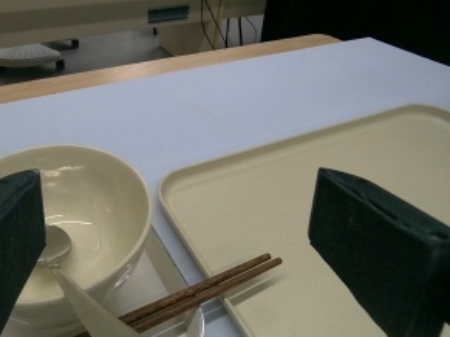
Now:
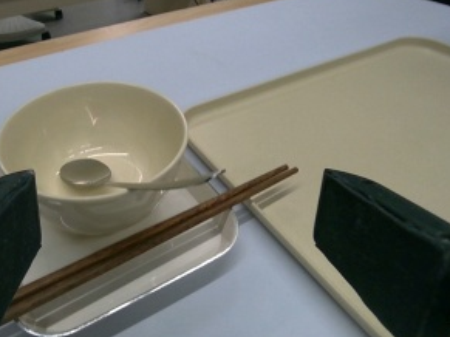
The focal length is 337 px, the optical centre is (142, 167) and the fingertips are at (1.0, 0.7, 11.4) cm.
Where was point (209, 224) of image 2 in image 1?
[173, 321]
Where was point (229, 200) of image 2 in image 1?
[197, 295]
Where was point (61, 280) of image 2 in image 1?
out of view
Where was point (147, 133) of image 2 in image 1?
[114, 206]
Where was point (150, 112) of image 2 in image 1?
[118, 182]
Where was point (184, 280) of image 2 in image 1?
out of view
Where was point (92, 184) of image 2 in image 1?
[48, 262]
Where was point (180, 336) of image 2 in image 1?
out of view
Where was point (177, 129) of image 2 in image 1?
[142, 206]
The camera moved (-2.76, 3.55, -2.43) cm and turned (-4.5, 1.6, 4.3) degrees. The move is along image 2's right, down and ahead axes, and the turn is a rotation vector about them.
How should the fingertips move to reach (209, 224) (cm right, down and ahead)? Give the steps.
Same point in image 1: (173, 321)
Lens distortion: small
Without the rotation = (173, 321) rotated by (4.5, -1.6, -4.3) degrees = (173, 287)
Disparity in y = 287 - 224 = 63 px
Pixels from centre = 287 - 167 = 120 px
Depth = (focal length · move down - pixels from centre · move ahead) / disparity = (337 · 3.55 - 120 · (-2.43)) / 63 = (1196.35 - (-291.6)) / 63 = 1487.95 / 63 = 23.6 cm
Right of the camera = (x - centre x) · depth / focal length = (209 - 142) · 23.6 / 337 = 4.7 cm
Down from the camera = (y - centre y) · depth / focal length = (224 - 167) · 23.6 / 337 = 4.0 cm
From the fingertips = (right, down, depth) - fingertips = (4.7, 4.0, 23.6) - (1.0, 0.7, 11.4) = (3.7, 3.3, 12.2) cm
Between the fingers? no
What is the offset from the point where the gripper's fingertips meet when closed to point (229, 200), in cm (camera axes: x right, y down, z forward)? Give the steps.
Same point in image 1: (197, 295)
Lens distortion: small
Without the rotation = (197, 295) rotated by (4.5, -1.6, -4.3) degrees = (194, 261)
Disparity in y = 261 - 200 = 61 px
Pixels from centre = 261 - 167 = 94 px
Depth = (focal length · move down - pixels from centre · move ahead) / disparity = (337 · 3.55 - 94 · (-2.43)) / 61 = (1196.35 - (-228.42)) / 61 = 1424.77 / 61 = 23.4 cm
Right of the camera = (x - centre x) · depth / focal length = (229 - 142) · 23.4 / 337 = 6.0 cm
Down from the camera = (y - centre y) · depth / focal length = (200 - 167) · 23.4 / 337 = 2.3 cm
From the fingertips = (right, down, depth) - fingertips = (6.0, 2.3, 23.4) - (1.0, 0.7, 11.4) = (5.0, 1.6, 12.0) cm
Between the fingers? no
